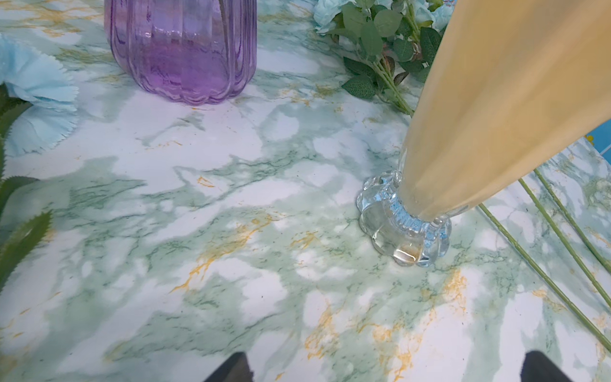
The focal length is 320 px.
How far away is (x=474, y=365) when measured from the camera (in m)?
0.220

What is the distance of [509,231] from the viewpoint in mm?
315

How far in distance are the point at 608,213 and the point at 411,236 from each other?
38.4cm

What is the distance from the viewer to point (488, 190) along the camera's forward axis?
19.0 cm

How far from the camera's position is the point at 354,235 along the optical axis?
0.263 meters

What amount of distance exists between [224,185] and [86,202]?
7.7 centimetres

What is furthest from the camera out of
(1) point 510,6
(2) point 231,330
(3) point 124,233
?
(3) point 124,233

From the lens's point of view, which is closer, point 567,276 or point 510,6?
point 510,6

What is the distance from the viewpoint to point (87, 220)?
223mm

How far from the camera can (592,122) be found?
13.3 cm

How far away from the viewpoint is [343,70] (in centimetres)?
40.5

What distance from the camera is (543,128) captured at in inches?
5.60

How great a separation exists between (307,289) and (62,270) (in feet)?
0.431

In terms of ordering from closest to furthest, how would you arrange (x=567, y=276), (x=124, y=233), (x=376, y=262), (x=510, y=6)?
(x=510, y=6) < (x=124, y=233) < (x=376, y=262) < (x=567, y=276)

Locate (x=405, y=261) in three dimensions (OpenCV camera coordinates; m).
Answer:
(0.083, 0.055, 0.255)

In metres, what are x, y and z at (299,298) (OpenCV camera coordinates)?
(-0.002, 0.067, 0.222)

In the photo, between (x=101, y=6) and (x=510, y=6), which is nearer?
(x=510, y=6)

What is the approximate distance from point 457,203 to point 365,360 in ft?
0.381

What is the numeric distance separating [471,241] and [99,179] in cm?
29.9

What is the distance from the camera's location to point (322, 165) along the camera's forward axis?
299 millimetres

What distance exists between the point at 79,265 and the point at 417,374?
0.688ft

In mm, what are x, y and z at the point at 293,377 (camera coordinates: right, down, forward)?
(-5, 101, 195)

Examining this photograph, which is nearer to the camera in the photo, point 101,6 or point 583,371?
point 583,371
